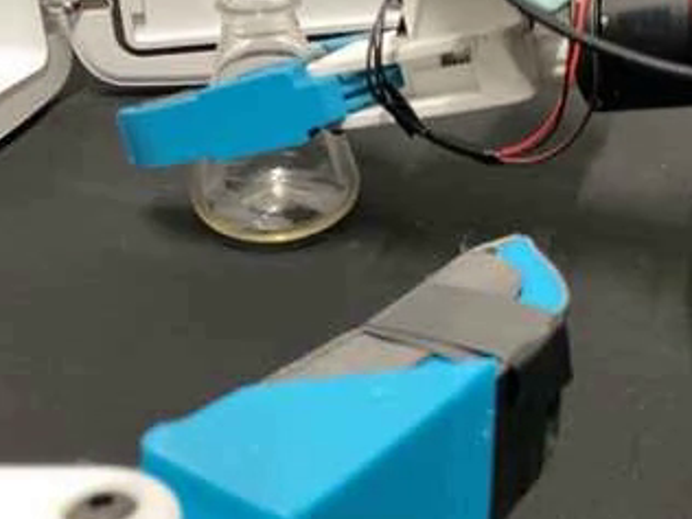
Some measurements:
The depth at pixel [97, 277] is 44.0 centimetres.
Pixel [167, 401] and pixel [224, 325] are 4.9 centimetres apart.
Checking pixel [167, 401] against pixel [79, 235], the farther from the camera turns out to be pixel [79, 235].
In this image, the depth of pixel [112, 336] is roughly 40.3 centimetres.
Pixel [150, 342] appears at a camera distance of 39.8 centimetres.
The 3D distance between pixel [97, 277] and pixel [150, 342] comes to 5.9 centimetres.
